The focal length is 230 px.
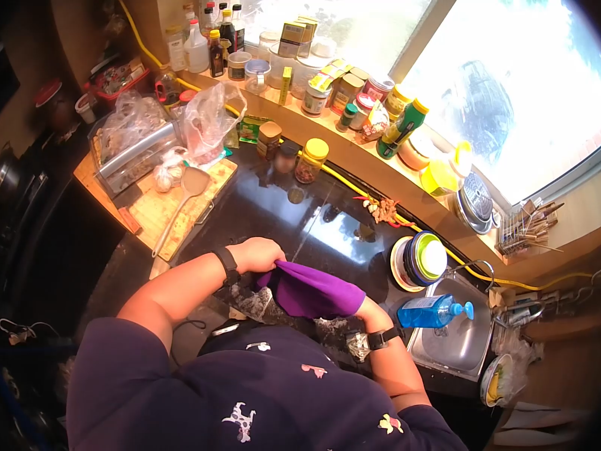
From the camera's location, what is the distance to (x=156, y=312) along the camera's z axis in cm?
25.9

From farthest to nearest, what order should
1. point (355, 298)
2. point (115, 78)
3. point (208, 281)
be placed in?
point (115, 78), point (355, 298), point (208, 281)

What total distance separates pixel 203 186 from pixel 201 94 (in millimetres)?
310

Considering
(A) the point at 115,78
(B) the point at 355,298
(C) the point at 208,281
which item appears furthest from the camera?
(A) the point at 115,78

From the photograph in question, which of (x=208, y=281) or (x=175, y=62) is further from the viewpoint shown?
(x=175, y=62)

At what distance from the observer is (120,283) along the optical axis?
1110mm

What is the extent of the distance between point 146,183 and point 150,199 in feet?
0.203

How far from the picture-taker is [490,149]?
2.081 ft

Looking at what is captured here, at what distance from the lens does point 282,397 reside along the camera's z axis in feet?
0.632

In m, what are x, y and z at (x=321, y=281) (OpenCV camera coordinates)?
(0.043, 0.113, 0.456)

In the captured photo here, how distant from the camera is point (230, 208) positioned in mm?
724

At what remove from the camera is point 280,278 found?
55.8 centimetres

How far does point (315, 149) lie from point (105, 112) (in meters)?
0.996

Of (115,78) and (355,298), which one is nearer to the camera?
(355,298)

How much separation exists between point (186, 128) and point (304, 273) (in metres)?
0.564

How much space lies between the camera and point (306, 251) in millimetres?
738

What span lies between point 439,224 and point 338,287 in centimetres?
58.0

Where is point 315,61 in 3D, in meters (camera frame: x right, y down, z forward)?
(0.051, -0.497, 0.574)

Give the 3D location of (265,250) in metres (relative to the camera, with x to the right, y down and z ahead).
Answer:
(-0.067, 0.048, 0.439)

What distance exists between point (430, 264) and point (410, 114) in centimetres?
45.4

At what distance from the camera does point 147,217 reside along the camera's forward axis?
2.075ft

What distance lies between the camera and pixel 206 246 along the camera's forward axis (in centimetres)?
66.8
